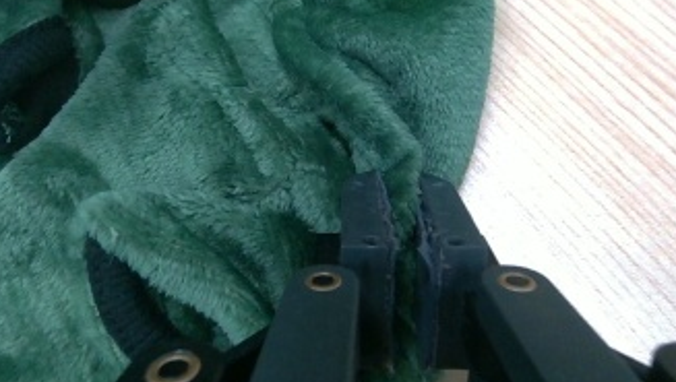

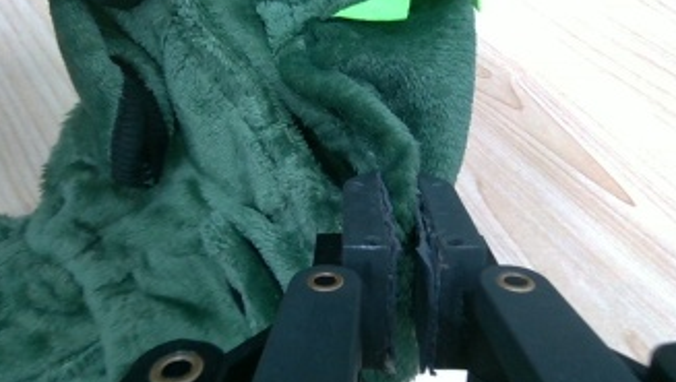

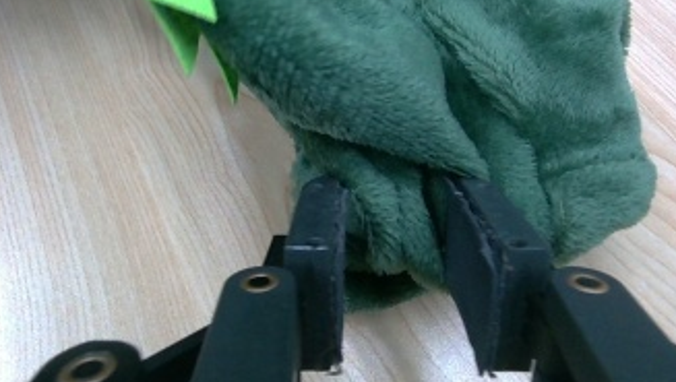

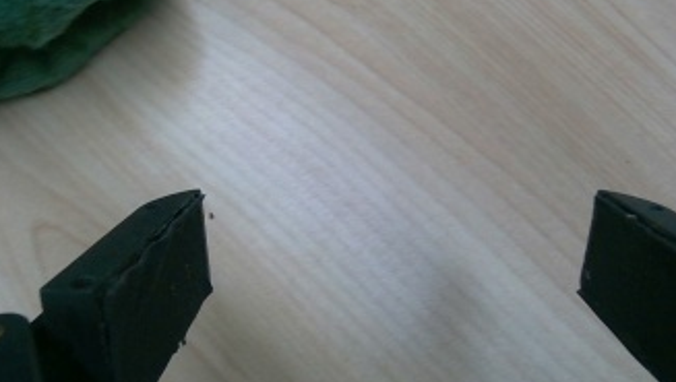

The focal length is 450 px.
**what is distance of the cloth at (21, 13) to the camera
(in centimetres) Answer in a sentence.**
The estimated depth of the cloth at (21, 13) from the camera is 12.5 cm.

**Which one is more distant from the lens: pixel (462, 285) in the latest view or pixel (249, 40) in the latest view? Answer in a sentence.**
Between pixel (249, 40) in the latest view and pixel (462, 285) in the latest view, the one that lies farther from the camera is pixel (249, 40) in the latest view.

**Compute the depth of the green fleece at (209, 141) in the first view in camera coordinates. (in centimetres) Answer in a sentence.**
Looking through the camera, the green fleece at (209, 141) in the first view is about 10.0 cm away.

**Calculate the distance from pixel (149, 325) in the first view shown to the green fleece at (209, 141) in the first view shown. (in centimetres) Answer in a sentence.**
Pixel (149, 325) in the first view shown and the green fleece at (209, 141) in the first view shown sit about 3.9 cm from each other.

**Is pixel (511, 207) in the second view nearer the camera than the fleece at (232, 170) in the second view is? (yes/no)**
no

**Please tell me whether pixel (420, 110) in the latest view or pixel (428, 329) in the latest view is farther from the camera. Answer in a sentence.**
Given pixel (420, 110) in the latest view and pixel (428, 329) in the latest view, the farther one from the lens is pixel (420, 110) in the latest view.

